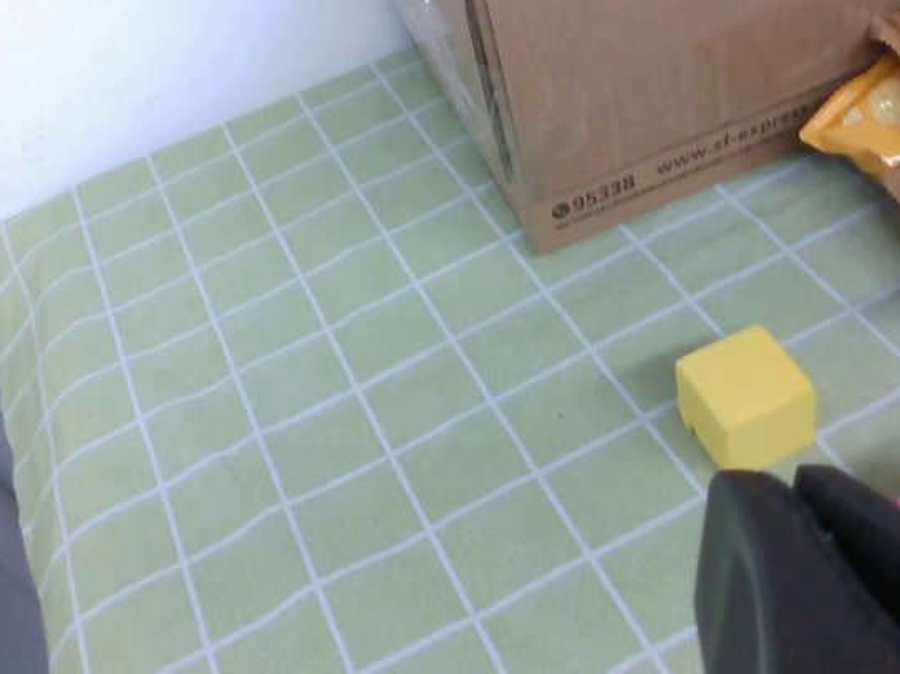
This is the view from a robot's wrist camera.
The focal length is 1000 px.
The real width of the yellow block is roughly 2.1 inches.
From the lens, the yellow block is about 14.6 inches away.
